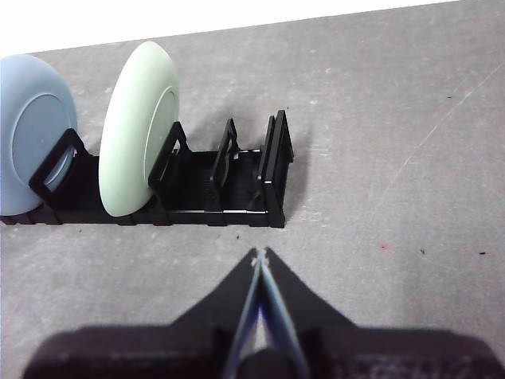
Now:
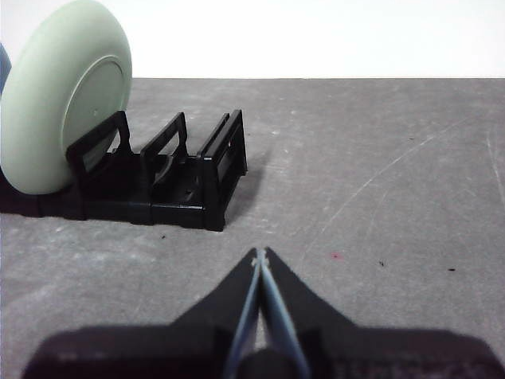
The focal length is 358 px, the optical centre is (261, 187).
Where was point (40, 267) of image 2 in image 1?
[151, 274]
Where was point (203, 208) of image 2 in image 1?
[266, 212]
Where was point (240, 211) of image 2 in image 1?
[296, 204]
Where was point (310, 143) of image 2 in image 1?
[348, 114]
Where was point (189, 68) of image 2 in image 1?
[212, 20]
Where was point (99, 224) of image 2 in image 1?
[183, 228]
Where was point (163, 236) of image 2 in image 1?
[237, 237]
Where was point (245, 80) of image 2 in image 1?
[271, 26]
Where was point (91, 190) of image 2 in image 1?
[170, 201]
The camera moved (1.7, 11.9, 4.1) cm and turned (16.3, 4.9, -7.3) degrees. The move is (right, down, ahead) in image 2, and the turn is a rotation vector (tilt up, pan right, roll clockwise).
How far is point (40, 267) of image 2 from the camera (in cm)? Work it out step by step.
In image 1: (151, 274)
Lens distortion: small
With the camera's turn undone = (151, 274) rotated by (-16.3, -4.9, 7.3) degrees = (82, 378)
Parallax in y = 378 − 267 = 111 px
Pixels from centre = 378 − 187 = 191 px
Depth = (focal length × move down − pixels from centre × move ahead) ÷ parallax = (358 × 11.9 − 191 × 4.1) ÷ 111 = (4260.2 − 783.1) ÷ 111 = 3477.1 ÷ 111 = 31.3 cm
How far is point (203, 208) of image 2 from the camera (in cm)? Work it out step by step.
In image 1: (266, 212)
Lens distortion: small
With the camera's turn undone = (266, 212) rotated by (-16.3, -4.9, 7.3) degrees = (224, 318)
Parallax in y = 318 − 208 = 110 px
Pixels from centre = 318 − 187 = 131 px
Depth = (focal length × move down − pixels from centre × move ahead) ÷ parallax = (358 × 11.9 − 131 × 4.1) ÷ 110 = (4260.2 − 537.1) ÷ 110 = 3723.1 ÷ 110 = 33.8 cm
